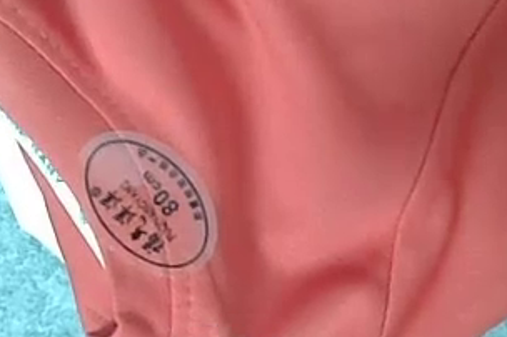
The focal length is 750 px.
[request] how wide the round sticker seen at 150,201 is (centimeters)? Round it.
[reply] 2 centimeters, roughly.
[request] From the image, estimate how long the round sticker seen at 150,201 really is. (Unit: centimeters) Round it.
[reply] Probably 4 centimeters.
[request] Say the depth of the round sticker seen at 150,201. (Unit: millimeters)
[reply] Its depth is about 171 millimeters.
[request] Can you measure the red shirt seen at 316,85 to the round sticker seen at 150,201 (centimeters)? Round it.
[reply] Around 5 centimeters, point to point.
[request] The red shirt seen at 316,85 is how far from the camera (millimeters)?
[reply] Estimated at 181 millimeters.
